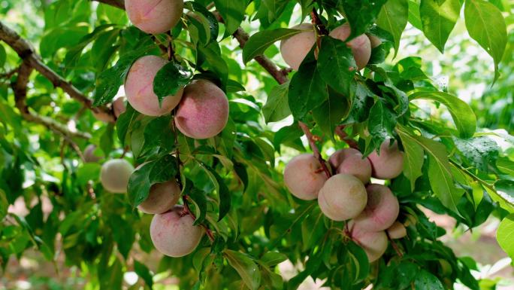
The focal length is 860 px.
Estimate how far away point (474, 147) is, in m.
0.73
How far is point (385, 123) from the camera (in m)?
0.66
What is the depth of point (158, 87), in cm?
63.8
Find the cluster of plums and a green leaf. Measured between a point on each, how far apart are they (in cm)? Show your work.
Cluster of plums: pixel (353, 192), depth ≈ 80.3 cm
Green leaf: pixel (440, 173), depth ≈ 75.0 cm
Difference in the image plane ≈ 7.3 cm
Depth difference = 80.3 - 75.0 = 5.3 cm
Total distance = sqrt(difference in the image plane^2 + depth difference^2) = sqrt(7.3^2 + 5.3^2) = 9.0 cm
